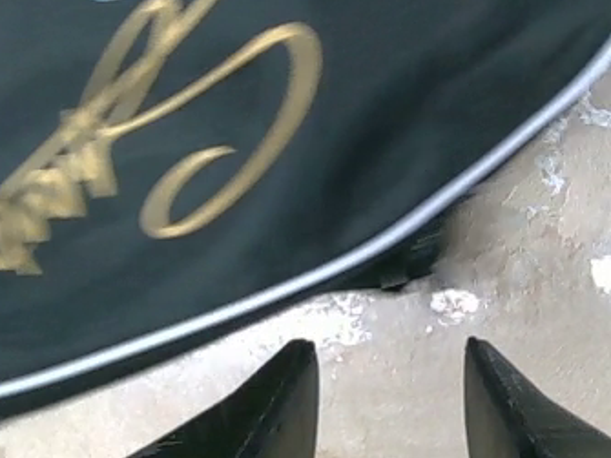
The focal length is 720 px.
Laterally, the black cover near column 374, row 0 lies away from the gripper tips by 0.005 meters to the left.
The black cover lies ahead of the gripper tips, along the gripper axis, by 0.101 meters.
